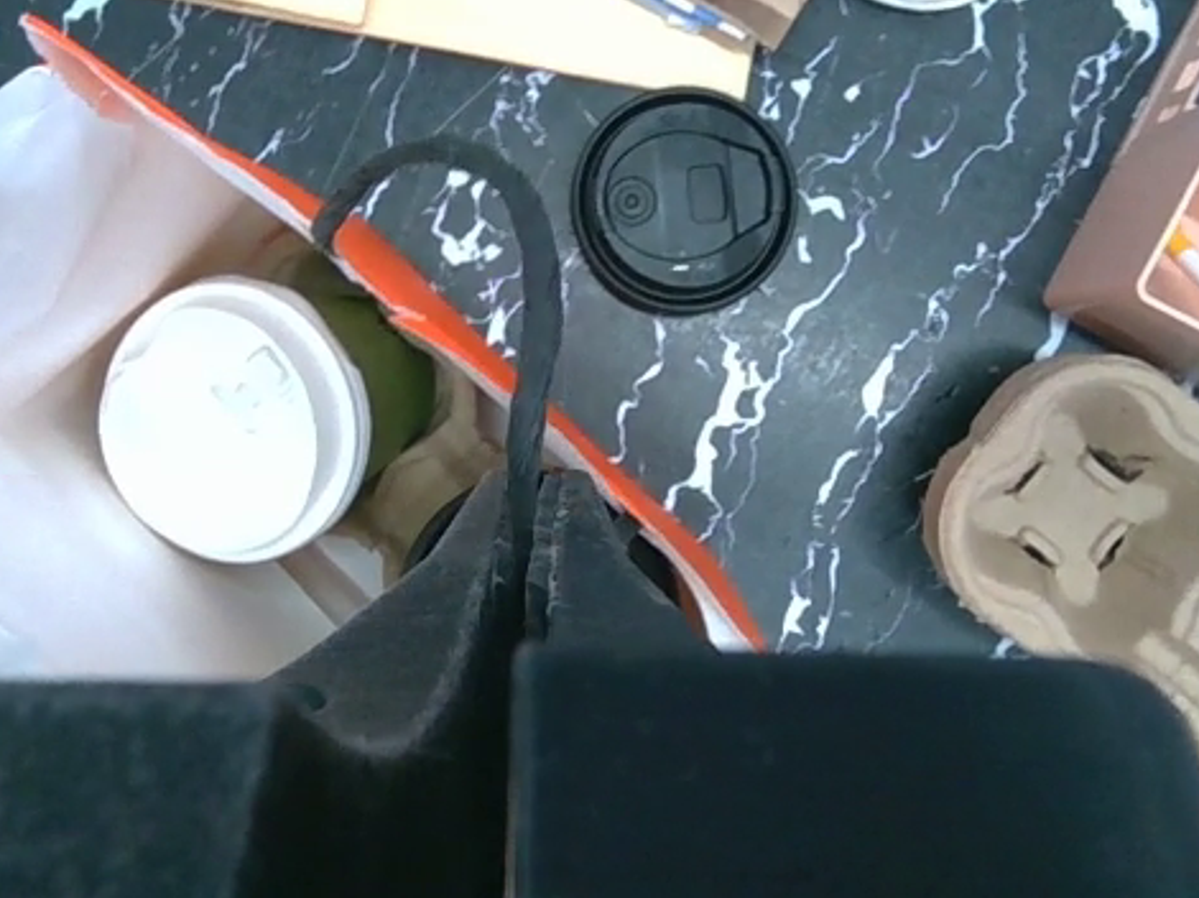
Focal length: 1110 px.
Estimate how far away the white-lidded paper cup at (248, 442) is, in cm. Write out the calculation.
True size: about 8.7 cm
Endpoints: (148, 308), (318, 535)
Size in pixels = sqrt((318 - 148)^2 + (535 - 308)^2) = 284 px
Distance from the camera = focal length * true size / size in pixels = 1110 * 8.7 / 284 = 34.0 cm
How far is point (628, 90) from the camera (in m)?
0.461
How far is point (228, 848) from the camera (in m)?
0.032
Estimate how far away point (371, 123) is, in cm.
46.5
